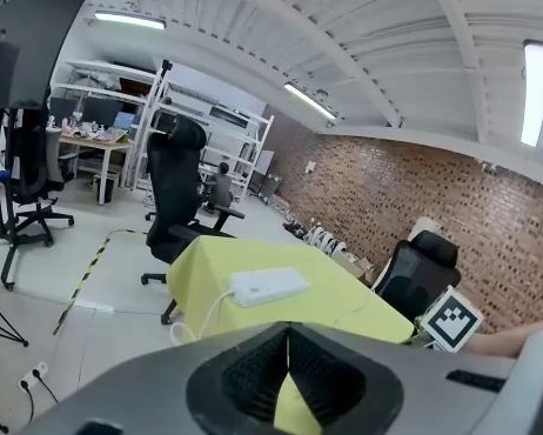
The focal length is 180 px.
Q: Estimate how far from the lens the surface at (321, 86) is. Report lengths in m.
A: 2.94
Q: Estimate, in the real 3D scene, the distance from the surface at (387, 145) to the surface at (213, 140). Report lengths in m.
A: 3.92
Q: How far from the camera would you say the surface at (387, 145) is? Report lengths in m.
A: 2.74
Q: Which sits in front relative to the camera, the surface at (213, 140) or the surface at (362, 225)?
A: surface at (362, 225)
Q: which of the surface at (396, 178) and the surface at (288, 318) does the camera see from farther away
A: surface at (396, 178)
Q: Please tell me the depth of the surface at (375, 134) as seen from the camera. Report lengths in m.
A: 2.96
